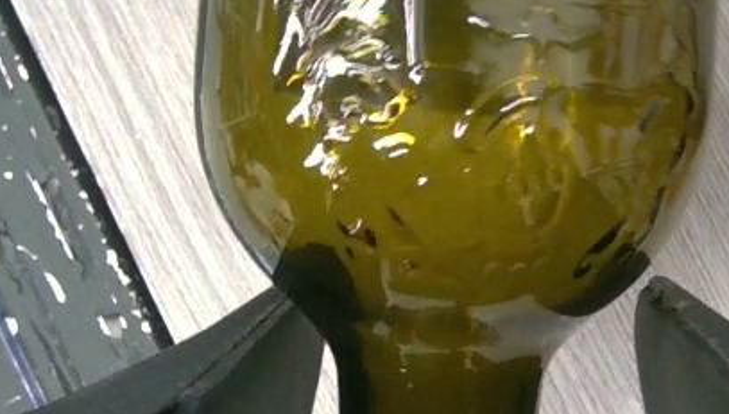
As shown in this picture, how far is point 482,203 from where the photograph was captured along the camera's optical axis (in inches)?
3.56

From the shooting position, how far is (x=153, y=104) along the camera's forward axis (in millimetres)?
315

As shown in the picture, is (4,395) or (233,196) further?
(4,395)

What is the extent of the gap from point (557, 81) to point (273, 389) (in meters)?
0.063

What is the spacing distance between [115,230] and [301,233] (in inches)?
9.53

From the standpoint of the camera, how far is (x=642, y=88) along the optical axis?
0.092 meters

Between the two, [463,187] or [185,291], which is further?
[185,291]

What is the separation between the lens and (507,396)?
106 millimetres

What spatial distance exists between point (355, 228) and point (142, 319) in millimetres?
248

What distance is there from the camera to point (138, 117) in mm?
318

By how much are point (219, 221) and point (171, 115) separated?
1.76 inches

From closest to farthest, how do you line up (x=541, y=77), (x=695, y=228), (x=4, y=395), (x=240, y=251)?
(x=541, y=77) → (x=695, y=228) → (x=240, y=251) → (x=4, y=395)

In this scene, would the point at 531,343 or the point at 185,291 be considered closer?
the point at 531,343

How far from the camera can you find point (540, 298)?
9.6cm

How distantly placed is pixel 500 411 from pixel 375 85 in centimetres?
4.8

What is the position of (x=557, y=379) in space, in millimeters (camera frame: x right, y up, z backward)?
(69, -61, -270)

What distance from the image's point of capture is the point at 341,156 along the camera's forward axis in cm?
9.4

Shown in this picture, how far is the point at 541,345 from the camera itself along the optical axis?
10.3 centimetres

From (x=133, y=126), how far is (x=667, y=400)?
0.250 metres

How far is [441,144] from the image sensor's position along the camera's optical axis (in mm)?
90

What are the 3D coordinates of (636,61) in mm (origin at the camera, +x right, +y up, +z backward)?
(34, 18, -92)

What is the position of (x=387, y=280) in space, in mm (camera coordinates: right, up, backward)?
(3, -9, -97)

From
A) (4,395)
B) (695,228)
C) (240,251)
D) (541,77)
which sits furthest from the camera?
(4,395)
